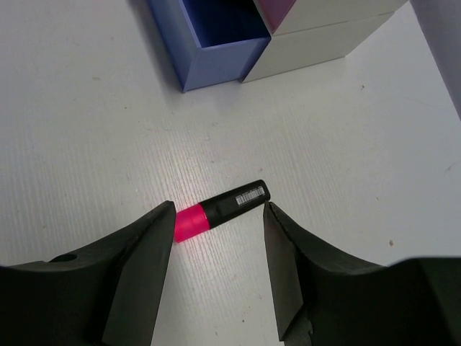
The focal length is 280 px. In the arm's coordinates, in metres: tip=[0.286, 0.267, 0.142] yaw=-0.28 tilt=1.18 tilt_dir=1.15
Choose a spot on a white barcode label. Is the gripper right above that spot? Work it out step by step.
White barcode label: pixel (255, 194)
Where the gripper would land: (183, 228)
Gap right in the picture ~ 0.072 m
Gap up in the picture ~ 0.036 m
Picture right, in the arm's axes = (cos(yaw), sin(yaw)) = (cos(-0.28), sin(-0.28)) = (0.961, -0.276)
Picture up, in the arm's axes = (-sin(yaw), cos(yaw)) = (0.276, 0.961)
Move = gap right * picture right + gap up * picture up = 0.072 * (0.961, -0.276) + 0.036 * (0.276, 0.961) = (0.079, 0.015) m
Goal = tip + move = (0.286, 0.267) + (0.079, 0.015) = (0.365, 0.282) m
Length of the move = sqrt(0.079**2 + 0.015**2) = 0.080 m
Lined up (within 0.02 m)? 0.080 >= 0.02, so no
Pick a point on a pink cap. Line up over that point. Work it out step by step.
Pink cap: pixel (192, 223)
Where the gripper would land: (183, 228)
Gap right in the picture ~ 0.009 m
Gap up in the picture ~ 0.005 m
Picture right, in the arm's axes = (cos(yaw), sin(yaw)) = (cos(-0.28), sin(-0.28)) = (0.961, -0.276)
Picture up, in the arm's axes = (-sin(yaw), cos(yaw)) = (0.276, 0.961)
Move = gap right * picture right + gap up * picture up = 0.009 * (0.961, -0.276) + 0.005 * (0.276, 0.961) = (0.010, 0.002) m
Goal = tip + move = (0.286, 0.267) + (0.010, 0.002) = (0.296, 0.269) m
Length of the move = sqrt(0.010**2 + 0.002**2) = 0.010 m
Lined up before moving (within 0.02 m)? 0.010 < 0.02, so yes
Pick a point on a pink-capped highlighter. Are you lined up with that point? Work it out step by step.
Pink-capped highlighter: pixel (213, 212)
Where the gripper would land: (183, 228)
Gap right in the picture ~ 0.028 m
Gap up in the picture ~ 0.015 m
Picture right, in the arm's axes = (cos(yaw), sin(yaw)) = (cos(-0.28), sin(-0.28)) = (0.961, -0.276)
Picture up, in the arm's axes = (-sin(yaw), cos(yaw)) = (0.276, 0.961)
Move = gap right * picture right + gap up * picture up = 0.028 * (0.961, -0.276) + 0.015 * (0.276, 0.961) = (0.031, 0.007) m
Goal = tip + move = (0.286, 0.267) + (0.031, 0.007) = (0.317, 0.274) m
Length of the move = sqrt(0.031**2 + 0.007**2) = 0.032 m
Lined up (within 0.02 m)? 0.032 >= 0.02, so no
